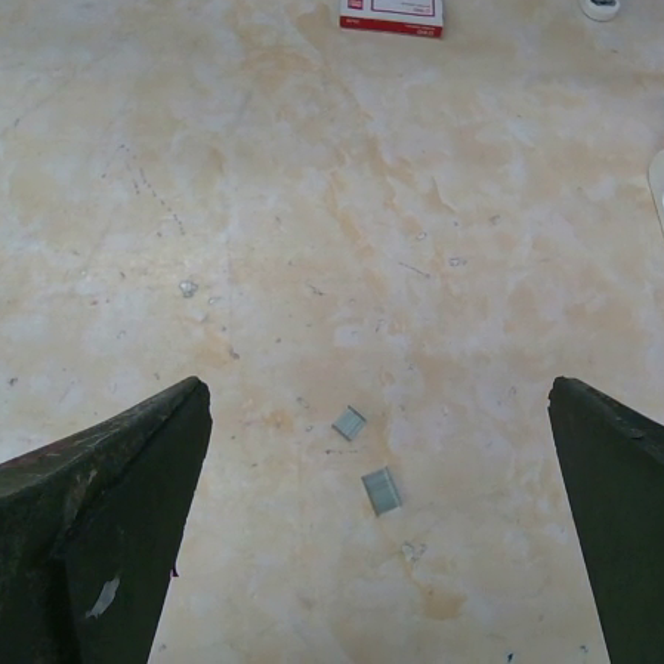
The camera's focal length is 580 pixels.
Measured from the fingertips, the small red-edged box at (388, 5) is 320 millimeters away.
